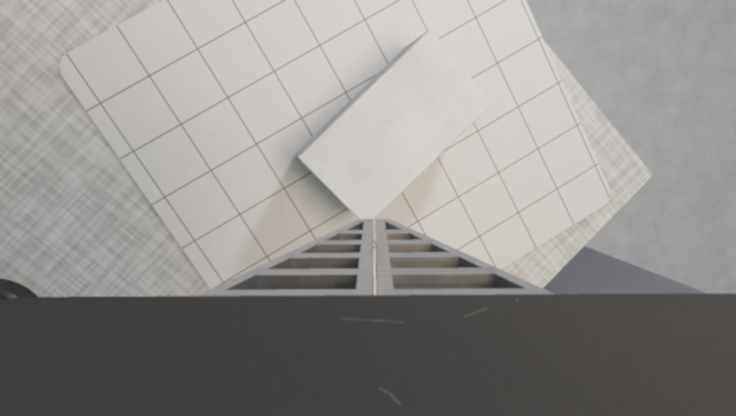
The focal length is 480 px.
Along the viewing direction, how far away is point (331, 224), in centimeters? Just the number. 46.0
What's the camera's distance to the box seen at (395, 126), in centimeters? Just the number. 37.2
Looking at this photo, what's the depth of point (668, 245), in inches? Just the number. 57.6
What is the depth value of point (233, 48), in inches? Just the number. 16.6
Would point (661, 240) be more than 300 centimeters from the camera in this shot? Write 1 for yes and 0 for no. 0
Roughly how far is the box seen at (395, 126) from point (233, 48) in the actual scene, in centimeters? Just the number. 16.7
